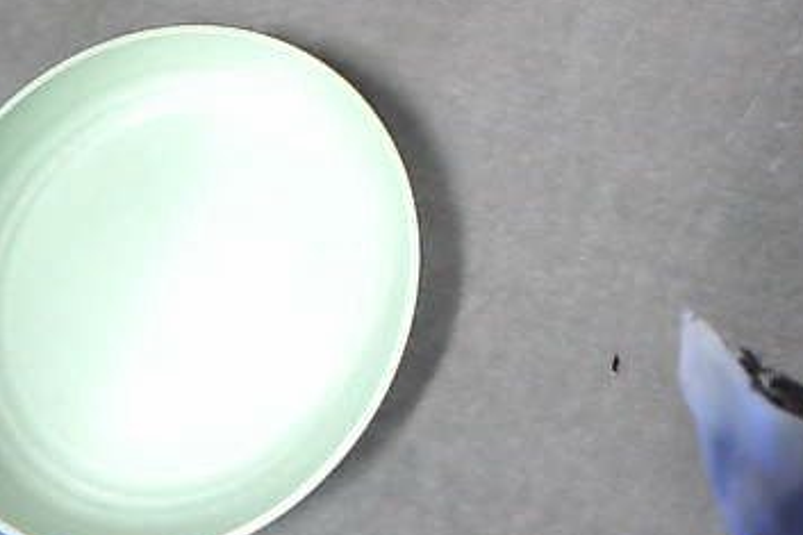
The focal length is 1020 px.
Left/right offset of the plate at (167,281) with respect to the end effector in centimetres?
Left 6.6 centimeters.
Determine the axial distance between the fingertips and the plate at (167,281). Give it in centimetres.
23.1 centimeters.
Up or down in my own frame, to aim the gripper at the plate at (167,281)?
Down.
